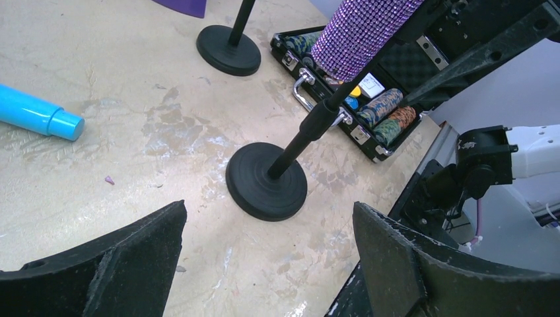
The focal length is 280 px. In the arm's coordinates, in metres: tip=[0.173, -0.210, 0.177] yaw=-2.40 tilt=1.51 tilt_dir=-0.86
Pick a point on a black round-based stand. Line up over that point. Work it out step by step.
Black round-based stand: at (226, 47)
Where the gripper would land: (199, 285)
Gap right in the picture: about -0.025 m, ignoring height (the point only appears right of the landing spot because of the viewpoint)
Gap up in the picture: about 0.355 m
Picture right, in the arm's axes = (cos(yaw), sin(yaw)) = (cos(-2.40), sin(-2.40)) = (-0.737, -0.675)
Picture up, in the arm's axes = (-sin(yaw), cos(yaw)) = (0.675, -0.737)
Move = gap right * picture right + gap up * picture up = -0.025 * (-0.737, -0.675) + 0.355 * (0.675, -0.737) = (0.258, -0.245) m
Target = tip + move = (0.173, -0.210) + (0.258, -0.245) = (0.431, -0.455) m
Length of the move = sqrt(0.258^2 + (-0.245)^2) = 0.356 m
Lined up already (within 0.02 m)? 0.356 >= 0.02, so no
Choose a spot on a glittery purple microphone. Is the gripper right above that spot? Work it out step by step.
Glittery purple microphone: at (366, 21)
Where the gripper would land: (199, 285)
Gap right in the picture: about 0.027 m
Gap up in the picture: about 0.089 m
Picture right, in the arm's axes = (cos(yaw), sin(yaw)) = (cos(-2.40), sin(-2.40)) = (-0.737, -0.675)
Picture up, in the arm's axes = (-sin(yaw), cos(yaw)) = (0.675, -0.737)
Move = gap right * picture right + gap up * picture up = 0.027 * (-0.737, -0.675) + 0.089 * (0.675, -0.737) = (0.040, -0.084) m
Target = tip + move = (0.173, -0.210) + (0.040, -0.084) = (0.213, -0.294) m
Length of the move = sqrt(0.040^2 + (-0.084)^2) = 0.093 m
Lined up (within 0.02 m)? 0.093 >= 0.02, so no
